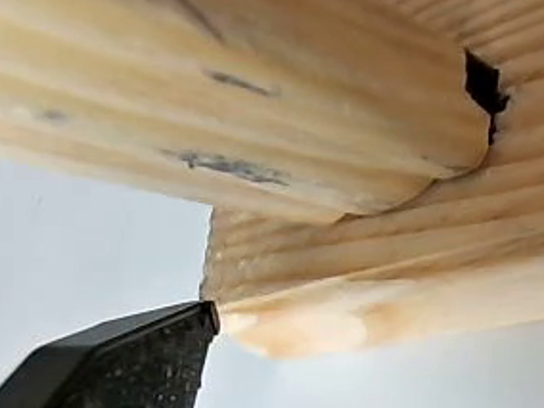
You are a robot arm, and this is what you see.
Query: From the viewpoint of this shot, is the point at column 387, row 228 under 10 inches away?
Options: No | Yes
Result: Yes
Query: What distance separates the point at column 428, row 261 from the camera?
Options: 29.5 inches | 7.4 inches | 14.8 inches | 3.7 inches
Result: 3.7 inches
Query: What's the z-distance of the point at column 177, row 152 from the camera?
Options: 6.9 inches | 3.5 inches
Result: 3.5 inches
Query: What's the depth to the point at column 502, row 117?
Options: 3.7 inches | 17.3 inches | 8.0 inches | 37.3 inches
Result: 3.7 inches
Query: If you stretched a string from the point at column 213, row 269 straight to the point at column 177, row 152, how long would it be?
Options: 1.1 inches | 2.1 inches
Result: 2.1 inches
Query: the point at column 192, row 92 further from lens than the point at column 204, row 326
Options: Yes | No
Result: No
